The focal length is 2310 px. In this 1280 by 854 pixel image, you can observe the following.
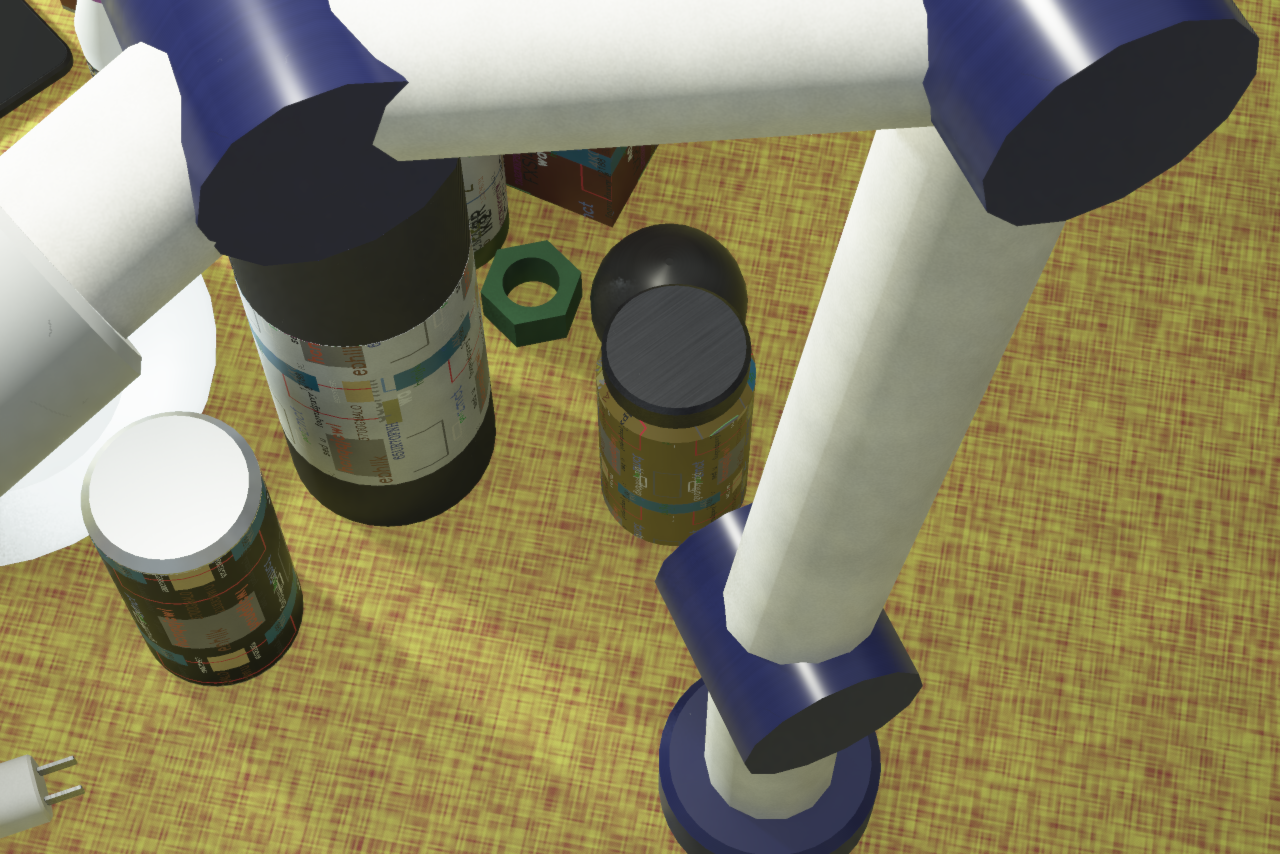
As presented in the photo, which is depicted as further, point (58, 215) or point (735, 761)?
point (735, 761)

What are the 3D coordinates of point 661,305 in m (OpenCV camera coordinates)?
(0.008, -0.046, 0.873)

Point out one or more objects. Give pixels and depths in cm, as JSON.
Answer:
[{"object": "nut", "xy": [529, 269], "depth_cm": 101.0}, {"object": "can", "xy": [194, 546], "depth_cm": 82.8}]

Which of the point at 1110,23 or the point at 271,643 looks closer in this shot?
the point at 1110,23

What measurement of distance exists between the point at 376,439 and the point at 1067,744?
0.300 metres

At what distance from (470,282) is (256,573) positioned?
13.5 centimetres

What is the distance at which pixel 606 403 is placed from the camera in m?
0.876

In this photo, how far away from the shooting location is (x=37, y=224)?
1.676 feet

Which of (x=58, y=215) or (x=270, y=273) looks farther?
(x=270, y=273)

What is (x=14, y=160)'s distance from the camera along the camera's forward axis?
0.520 meters

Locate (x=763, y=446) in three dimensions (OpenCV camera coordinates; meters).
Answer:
(0.053, 0.008, 0.981)

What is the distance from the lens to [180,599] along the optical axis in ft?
2.783

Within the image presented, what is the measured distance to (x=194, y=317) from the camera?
3.249 feet

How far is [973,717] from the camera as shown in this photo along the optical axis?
3.036 feet

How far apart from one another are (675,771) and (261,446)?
0.237 m

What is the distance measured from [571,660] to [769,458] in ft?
0.951

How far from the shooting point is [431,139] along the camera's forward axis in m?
0.520

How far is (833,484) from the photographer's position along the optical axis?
2.086 feet
